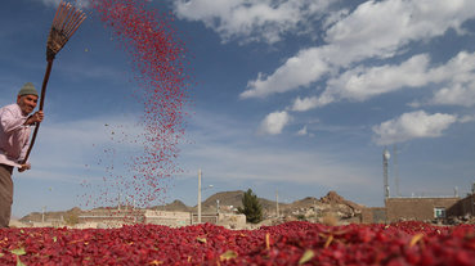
### At what distance from the camera does the pink long-sleeve shirt @ column 5, row 138 appear?
4.61 m from the camera.

### Please check if the wooden broom handle @ column 40, row 104's width goes beyond 0.026 m. (Y/N)
Y

